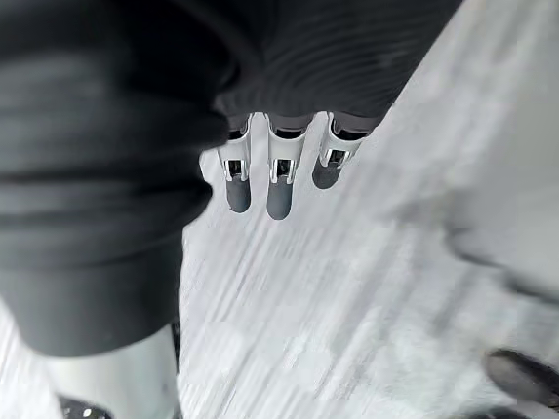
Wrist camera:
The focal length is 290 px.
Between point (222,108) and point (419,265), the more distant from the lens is point (419,265).
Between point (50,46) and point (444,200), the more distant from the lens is point (444,200).
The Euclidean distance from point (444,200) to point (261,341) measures 48.2 cm.
